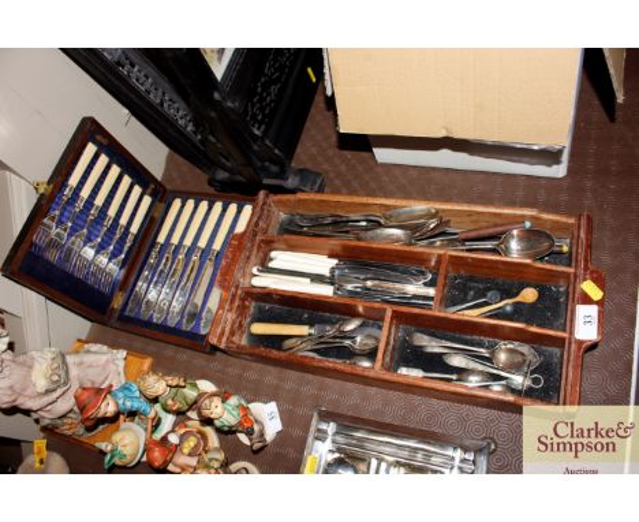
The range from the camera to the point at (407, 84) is 52.8 in.
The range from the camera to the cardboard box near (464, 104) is 53.0 in.
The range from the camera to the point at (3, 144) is 58.4 in.
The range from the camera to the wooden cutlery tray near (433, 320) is 55.8 in.
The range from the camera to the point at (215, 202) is 66.4 in.
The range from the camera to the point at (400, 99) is 53.6 in.
